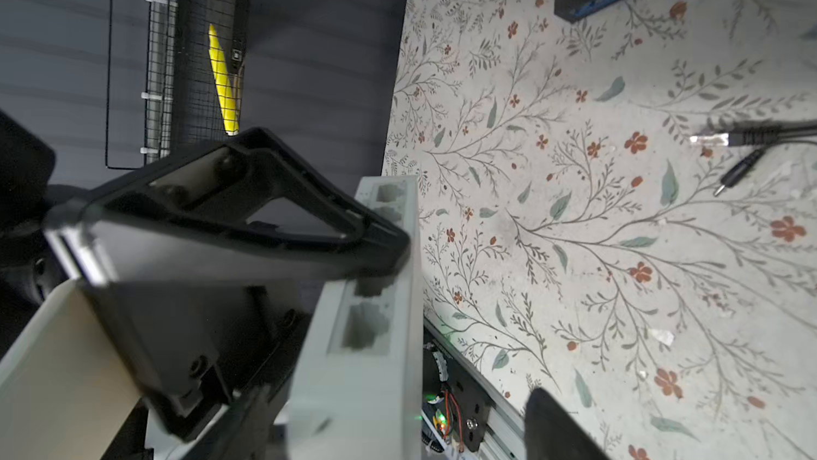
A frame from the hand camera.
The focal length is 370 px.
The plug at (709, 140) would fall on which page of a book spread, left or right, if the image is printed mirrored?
Left.
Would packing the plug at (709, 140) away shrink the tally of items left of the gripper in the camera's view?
No.
